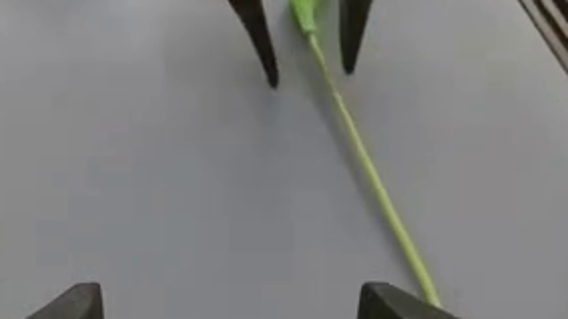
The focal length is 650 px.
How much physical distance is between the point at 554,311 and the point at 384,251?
73 mm

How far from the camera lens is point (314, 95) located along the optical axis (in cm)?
38.7

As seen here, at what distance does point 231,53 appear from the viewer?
1.350ft

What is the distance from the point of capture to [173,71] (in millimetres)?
394

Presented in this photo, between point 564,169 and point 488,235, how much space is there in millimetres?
67

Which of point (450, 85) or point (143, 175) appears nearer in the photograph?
point (143, 175)

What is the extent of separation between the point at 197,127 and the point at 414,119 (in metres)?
0.119

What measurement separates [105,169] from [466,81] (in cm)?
21.7

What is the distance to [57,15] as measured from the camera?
0.428 meters

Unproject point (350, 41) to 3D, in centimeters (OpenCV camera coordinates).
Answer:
(3.3, -6.4, 37.0)

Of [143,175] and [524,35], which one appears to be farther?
[524,35]

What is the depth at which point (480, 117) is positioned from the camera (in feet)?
1.257

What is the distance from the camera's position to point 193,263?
293 mm

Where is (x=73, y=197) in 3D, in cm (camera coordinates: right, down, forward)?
(-10.6, 1.9, 31.4)

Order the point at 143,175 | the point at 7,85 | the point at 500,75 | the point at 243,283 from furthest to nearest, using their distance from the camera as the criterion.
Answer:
1. the point at 500,75
2. the point at 7,85
3. the point at 143,175
4. the point at 243,283

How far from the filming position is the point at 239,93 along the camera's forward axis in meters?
0.383

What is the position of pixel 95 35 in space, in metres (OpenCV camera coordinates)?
(-0.123, -0.081, 0.414)

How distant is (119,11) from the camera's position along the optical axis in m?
0.437

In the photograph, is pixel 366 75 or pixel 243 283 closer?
pixel 243 283

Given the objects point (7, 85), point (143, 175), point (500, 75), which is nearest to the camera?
point (143, 175)

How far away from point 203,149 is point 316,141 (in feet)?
0.199

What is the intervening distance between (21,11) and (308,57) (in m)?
0.197

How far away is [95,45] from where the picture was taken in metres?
0.407
